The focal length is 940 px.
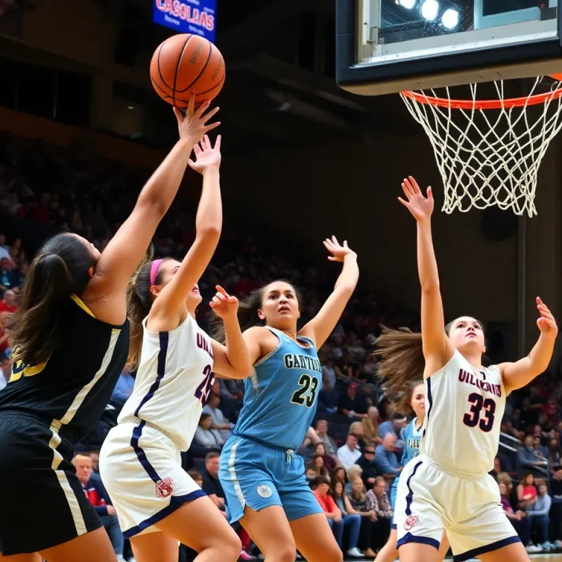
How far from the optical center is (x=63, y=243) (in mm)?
2957

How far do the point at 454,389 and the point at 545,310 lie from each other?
0.82m

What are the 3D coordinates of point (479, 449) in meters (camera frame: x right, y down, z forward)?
(0.94, 0.80, 4.48)

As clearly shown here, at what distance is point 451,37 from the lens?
15.5 ft

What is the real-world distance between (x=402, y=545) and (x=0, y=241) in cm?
713

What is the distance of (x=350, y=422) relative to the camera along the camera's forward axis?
38.5 ft

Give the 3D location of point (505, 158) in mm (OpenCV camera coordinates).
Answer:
(3180, -1732, 13352)

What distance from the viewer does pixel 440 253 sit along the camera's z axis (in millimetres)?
18438

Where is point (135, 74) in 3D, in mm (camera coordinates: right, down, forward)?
(-2449, -3472, 15820)

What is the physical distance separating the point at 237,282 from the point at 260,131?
15.2ft

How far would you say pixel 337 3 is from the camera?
4.91m

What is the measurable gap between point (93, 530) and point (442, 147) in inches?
176

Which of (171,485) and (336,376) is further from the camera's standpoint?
(336,376)

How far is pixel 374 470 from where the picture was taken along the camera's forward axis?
400 inches

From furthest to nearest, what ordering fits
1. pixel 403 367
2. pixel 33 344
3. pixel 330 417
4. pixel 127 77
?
pixel 127 77, pixel 330 417, pixel 403 367, pixel 33 344

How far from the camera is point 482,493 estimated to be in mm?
4402

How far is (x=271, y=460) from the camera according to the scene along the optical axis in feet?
14.9

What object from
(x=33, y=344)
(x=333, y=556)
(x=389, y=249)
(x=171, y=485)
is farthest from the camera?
(x=389, y=249)

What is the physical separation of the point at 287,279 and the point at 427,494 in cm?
1280

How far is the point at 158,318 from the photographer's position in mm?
3896

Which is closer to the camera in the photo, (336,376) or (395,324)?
(336,376)

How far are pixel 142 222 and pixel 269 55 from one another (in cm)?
1307

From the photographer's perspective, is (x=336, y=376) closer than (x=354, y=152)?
Yes
